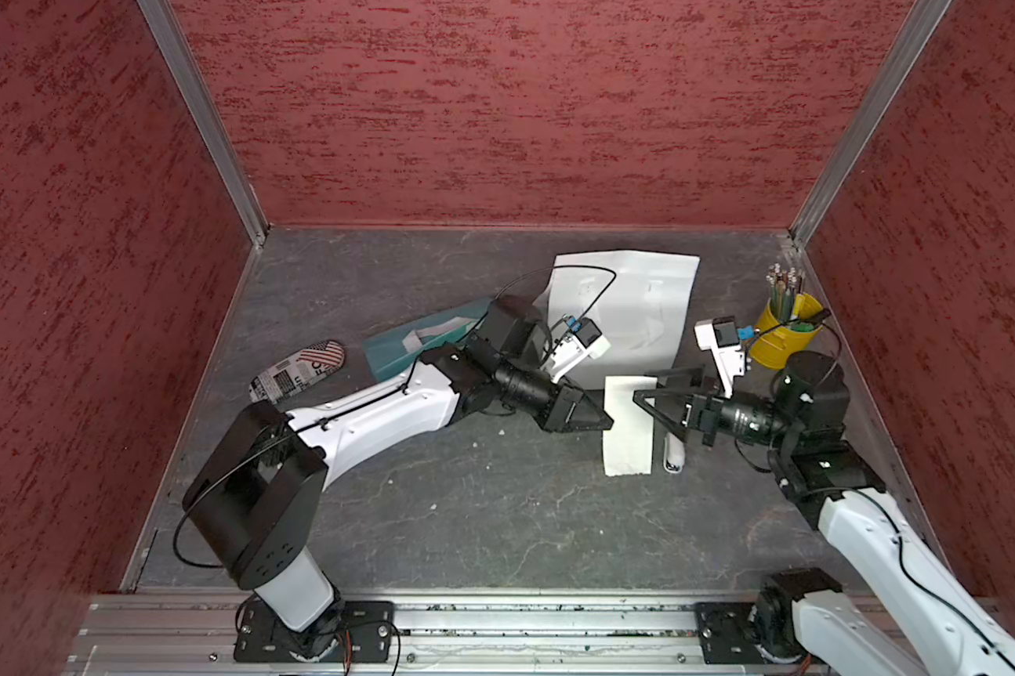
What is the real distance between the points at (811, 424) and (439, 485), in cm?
53.9
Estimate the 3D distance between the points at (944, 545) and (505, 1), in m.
1.085
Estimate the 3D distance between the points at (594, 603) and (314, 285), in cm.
75.9
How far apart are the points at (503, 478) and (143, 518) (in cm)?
56.8
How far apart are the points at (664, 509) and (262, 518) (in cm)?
62.5
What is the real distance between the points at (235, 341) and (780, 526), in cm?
97.4
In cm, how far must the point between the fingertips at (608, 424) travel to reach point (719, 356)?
17.2
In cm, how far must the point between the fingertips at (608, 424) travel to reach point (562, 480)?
19.4
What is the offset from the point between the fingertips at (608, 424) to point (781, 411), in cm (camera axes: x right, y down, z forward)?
17.5, -4.2, -11.0
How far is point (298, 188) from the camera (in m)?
1.190
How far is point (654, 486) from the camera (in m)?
0.888
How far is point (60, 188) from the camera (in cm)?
71.4
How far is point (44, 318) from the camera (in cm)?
69.0
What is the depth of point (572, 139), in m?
1.080
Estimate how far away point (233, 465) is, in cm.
44.4
